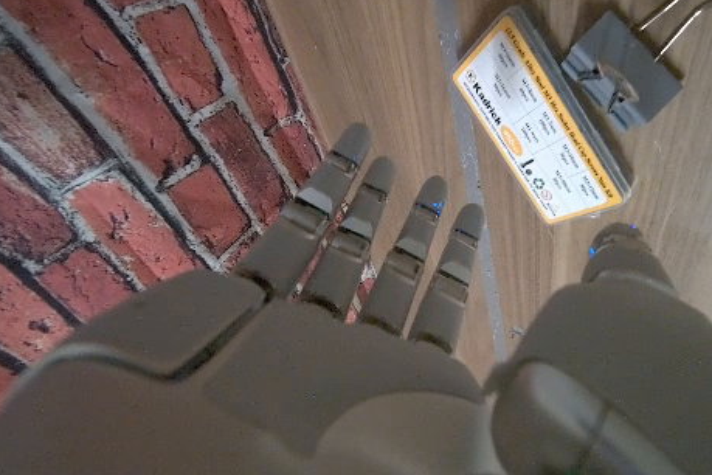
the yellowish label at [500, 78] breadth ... 5 centimeters
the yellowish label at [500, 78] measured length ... 12 centimeters
